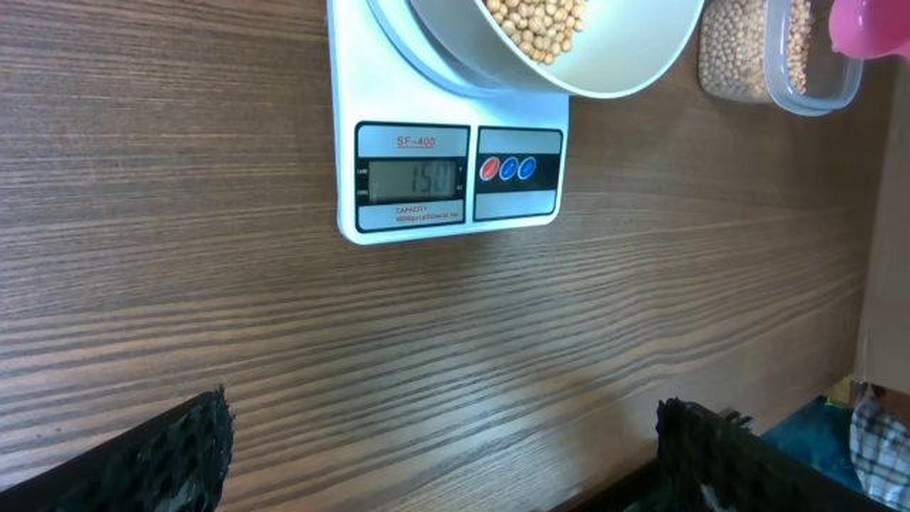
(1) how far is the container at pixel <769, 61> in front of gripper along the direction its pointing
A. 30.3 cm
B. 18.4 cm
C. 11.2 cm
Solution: A. 30.3 cm
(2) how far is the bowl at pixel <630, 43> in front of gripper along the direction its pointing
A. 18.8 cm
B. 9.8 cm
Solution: A. 18.8 cm
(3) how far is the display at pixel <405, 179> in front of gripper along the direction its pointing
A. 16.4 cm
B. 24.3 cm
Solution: A. 16.4 cm
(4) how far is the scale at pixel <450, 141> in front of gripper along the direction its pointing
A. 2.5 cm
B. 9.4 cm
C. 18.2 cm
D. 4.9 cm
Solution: C. 18.2 cm
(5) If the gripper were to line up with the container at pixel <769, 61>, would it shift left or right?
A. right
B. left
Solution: A. right
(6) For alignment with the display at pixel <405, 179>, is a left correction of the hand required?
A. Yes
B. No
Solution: A. Yes
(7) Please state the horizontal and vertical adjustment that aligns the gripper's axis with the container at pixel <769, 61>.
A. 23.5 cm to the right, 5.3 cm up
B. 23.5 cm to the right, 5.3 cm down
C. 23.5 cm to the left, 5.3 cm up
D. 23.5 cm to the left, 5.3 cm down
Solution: A. 23.5 cm to the right, 5.3 cm up
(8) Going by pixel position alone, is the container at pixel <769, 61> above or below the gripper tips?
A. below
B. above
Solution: B. above
